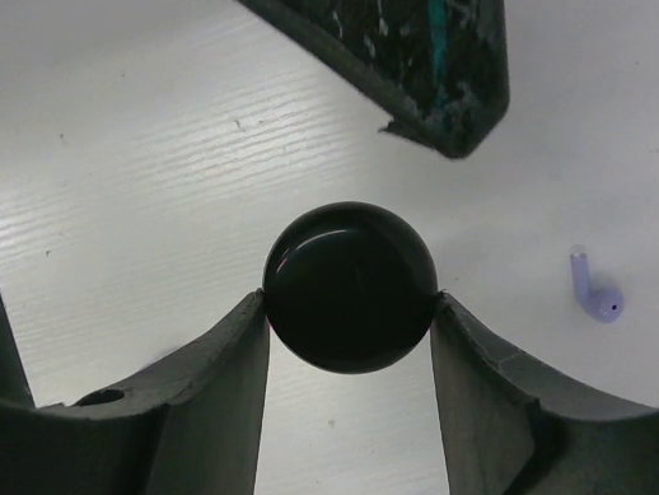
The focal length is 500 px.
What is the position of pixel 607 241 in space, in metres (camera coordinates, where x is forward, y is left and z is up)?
(0.210, -0.122, 0.003)

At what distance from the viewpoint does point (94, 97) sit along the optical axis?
0.814ft

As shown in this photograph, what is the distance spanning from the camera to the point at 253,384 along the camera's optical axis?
0.114 m

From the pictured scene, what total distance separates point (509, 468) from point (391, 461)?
0.181m

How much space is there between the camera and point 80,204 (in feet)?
0.831

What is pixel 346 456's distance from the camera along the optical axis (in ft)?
0.781

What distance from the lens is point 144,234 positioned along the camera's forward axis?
24.8cm

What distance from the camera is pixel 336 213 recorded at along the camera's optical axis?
135mm

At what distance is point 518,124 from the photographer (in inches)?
8.41

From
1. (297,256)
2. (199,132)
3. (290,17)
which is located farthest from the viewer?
(199,132)

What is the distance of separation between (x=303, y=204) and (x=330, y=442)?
0.376ft

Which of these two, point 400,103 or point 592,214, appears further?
point 592,214

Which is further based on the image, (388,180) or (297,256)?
(388,180)

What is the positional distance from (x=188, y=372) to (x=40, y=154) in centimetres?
21.7

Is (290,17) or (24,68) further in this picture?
(24,68)

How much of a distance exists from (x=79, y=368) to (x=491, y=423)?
0.241 meters

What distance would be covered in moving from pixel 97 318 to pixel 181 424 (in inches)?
8.35

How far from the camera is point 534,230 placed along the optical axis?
215 millimetres

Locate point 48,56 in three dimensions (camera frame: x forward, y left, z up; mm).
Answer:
(251, 138, 94)

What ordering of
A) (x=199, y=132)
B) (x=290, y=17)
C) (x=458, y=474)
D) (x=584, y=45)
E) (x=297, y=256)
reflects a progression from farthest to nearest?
(x=199, y=132), (x=584, y=45), (x=297, y=256), (x=458, y=474), (x=290, y=17)

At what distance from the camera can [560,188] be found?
212 mm

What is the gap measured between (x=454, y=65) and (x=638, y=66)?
18.4 cm

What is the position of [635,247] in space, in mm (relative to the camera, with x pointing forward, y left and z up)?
(208, -134, 0)
